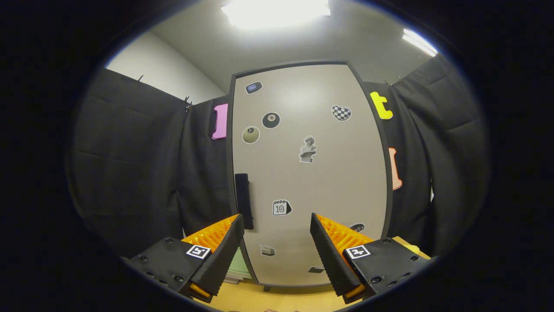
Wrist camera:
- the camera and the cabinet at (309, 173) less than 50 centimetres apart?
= Yes
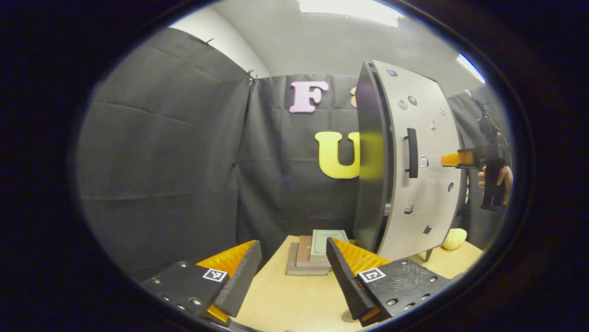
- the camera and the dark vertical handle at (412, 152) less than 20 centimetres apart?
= No
